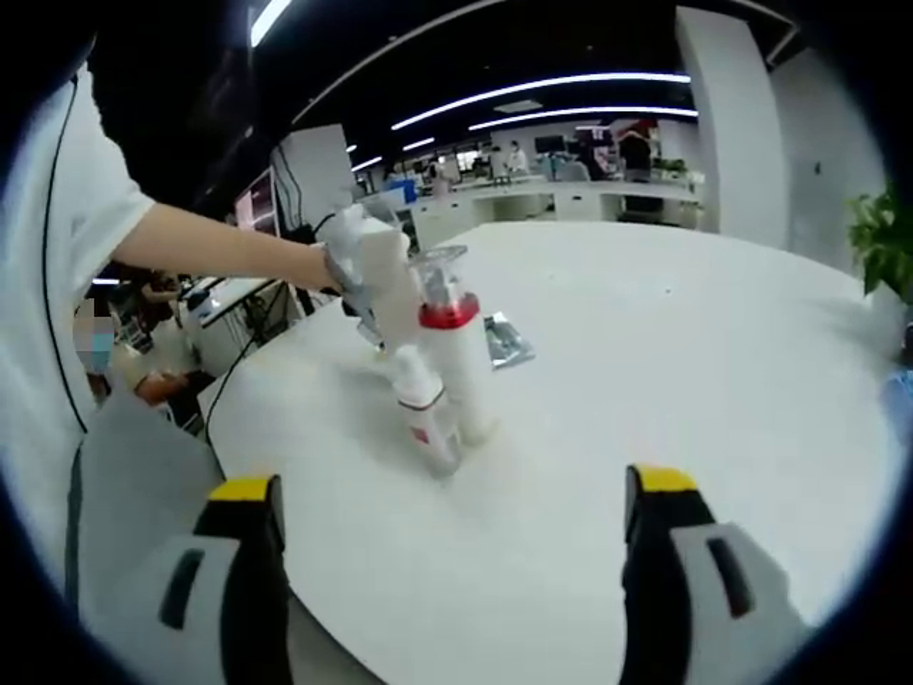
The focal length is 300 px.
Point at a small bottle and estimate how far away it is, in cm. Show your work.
Position in the image: (430, 414)
Opposite edges: (405, 418), (447, 402)
Apparent span = √((447 - 405)² + (418 - 402)²) = 45 px
Actual span ≈ 3.1 cm
Depth = focal length · actual span / apparent span = 300 · 3.1 / 45 = 20.7 cm
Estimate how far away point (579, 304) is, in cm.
43.4
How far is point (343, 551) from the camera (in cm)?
17.9
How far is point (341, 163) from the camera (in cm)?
393.3
